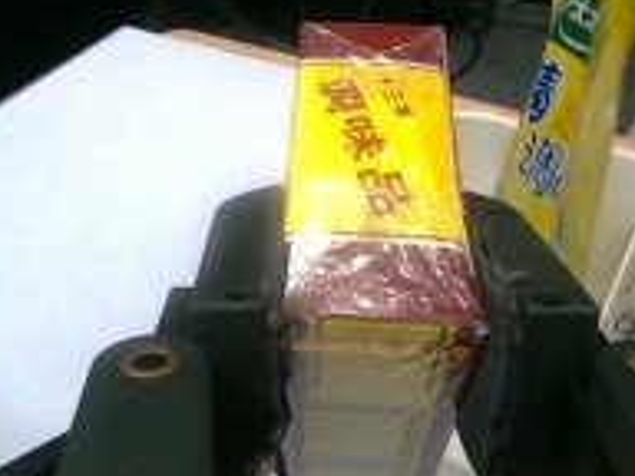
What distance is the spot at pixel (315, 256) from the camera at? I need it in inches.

About 3.4 in

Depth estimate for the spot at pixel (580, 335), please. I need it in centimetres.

About 7.7 cm

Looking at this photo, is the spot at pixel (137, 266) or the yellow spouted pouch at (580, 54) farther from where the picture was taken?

The spot at pixel (137, 266)

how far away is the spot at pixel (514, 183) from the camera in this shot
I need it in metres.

About 0.254 m

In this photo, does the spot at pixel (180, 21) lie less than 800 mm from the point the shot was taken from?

No

